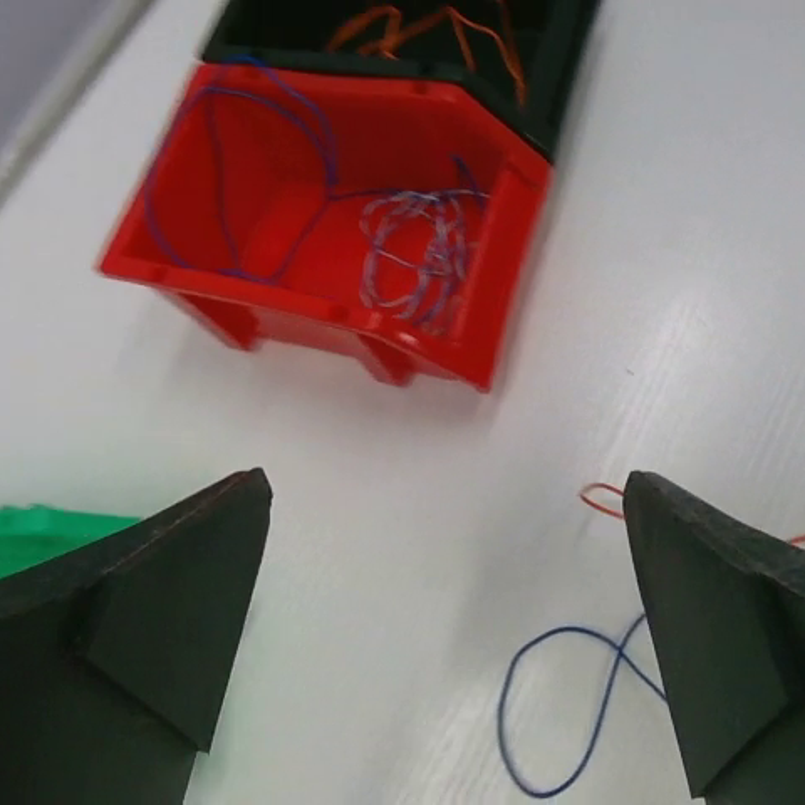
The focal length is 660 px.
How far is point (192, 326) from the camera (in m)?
0.370
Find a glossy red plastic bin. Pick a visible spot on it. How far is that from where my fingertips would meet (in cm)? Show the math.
Where the fingertips would meet: at (445, 483), depth ≈ 14.9 cm
Glossy red plastic bin: at (324, 218), depth ≈ 36.9 cm
Ahead = object depth − fingertip depth = 36.9 − 14.9 = 22.0 cm
Right of the fingertips ≈ -7.7 cm
Down from the fingertips ≈ -12.5 cm
Total distance = √(ahead² + right² + down²) = √(22.0² + (-7.7)² + (-12.5)²) = 26.4 cm
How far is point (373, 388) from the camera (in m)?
0.338
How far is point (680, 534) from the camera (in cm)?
11.5
